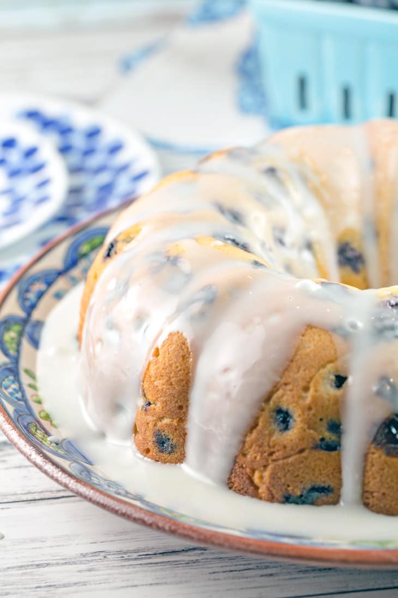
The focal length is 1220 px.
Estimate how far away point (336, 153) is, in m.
0.48
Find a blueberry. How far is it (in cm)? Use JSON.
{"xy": [308, 495], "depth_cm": 38.3}
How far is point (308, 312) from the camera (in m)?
0.38
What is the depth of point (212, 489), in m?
0.39
